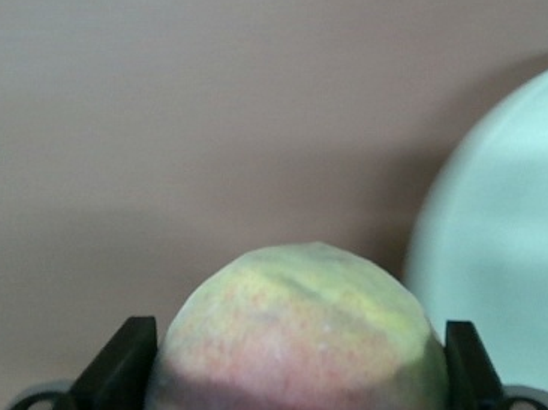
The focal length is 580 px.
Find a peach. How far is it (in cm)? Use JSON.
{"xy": [298, 373], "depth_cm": 12.1}
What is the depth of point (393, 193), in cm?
27.1
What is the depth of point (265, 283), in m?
0.136
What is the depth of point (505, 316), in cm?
27.4
